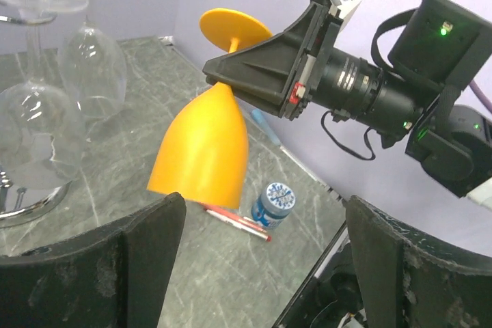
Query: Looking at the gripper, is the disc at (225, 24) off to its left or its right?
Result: Left.
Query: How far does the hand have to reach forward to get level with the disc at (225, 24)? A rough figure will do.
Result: 7 in.
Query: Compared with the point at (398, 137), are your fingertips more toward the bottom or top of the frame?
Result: Bottom.
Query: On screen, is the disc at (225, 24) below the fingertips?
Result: No.
